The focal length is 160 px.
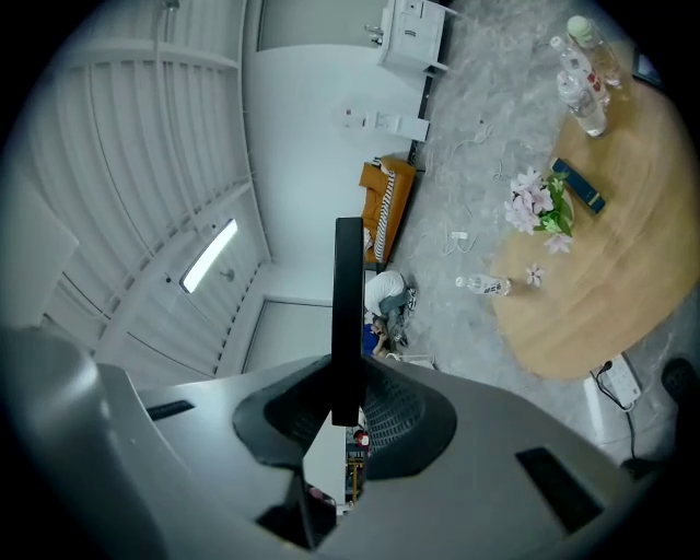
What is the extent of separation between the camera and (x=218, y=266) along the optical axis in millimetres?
2139

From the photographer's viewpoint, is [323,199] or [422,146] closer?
[422,146]

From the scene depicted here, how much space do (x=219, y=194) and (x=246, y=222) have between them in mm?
956

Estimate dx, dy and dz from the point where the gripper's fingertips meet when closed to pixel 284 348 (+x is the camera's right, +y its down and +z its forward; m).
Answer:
(-1.172, 1.249, 2.633)

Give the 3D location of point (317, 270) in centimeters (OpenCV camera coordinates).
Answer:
(-74.6, -12.7, 374.0)

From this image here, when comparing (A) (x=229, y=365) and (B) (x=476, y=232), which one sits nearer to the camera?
(B) (x=476, y=232)

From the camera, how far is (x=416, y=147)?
2.095m

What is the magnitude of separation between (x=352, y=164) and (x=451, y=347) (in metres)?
2.796

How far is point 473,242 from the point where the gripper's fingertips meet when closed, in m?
1.455

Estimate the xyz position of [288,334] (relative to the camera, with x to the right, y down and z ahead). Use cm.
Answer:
(-116.9, 109.1, 291.9)

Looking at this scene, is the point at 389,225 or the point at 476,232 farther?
the point at 389,225

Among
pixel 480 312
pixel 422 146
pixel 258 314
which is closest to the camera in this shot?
pixel 480 312

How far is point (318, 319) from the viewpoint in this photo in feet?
10.432

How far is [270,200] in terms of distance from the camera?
9.191ft

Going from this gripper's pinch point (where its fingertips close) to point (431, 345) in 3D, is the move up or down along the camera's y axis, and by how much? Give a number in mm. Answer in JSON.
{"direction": "down", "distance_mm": 679}

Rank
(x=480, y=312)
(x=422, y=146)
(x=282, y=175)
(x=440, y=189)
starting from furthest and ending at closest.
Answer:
1. (x=282, y=175)
2. (x=422, y=146)
3. (x=440, y=189)
4. (x=480, y=312)

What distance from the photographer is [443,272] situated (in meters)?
1.527

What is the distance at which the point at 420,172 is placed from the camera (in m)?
2.020

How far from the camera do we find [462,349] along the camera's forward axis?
113.9 centimetres

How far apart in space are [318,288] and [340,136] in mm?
2775

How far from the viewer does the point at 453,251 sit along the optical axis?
54.54 inches

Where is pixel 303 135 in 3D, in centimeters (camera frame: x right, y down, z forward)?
(-70.4, -212.6, 200.0)

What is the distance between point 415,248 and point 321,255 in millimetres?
2249

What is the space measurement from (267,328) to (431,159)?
12.483ft

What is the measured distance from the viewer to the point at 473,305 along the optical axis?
1.093 metres

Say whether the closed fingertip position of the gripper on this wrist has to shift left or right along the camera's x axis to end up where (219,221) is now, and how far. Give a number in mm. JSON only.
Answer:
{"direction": "left", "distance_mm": 1949}

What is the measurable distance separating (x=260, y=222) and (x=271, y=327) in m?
2.079
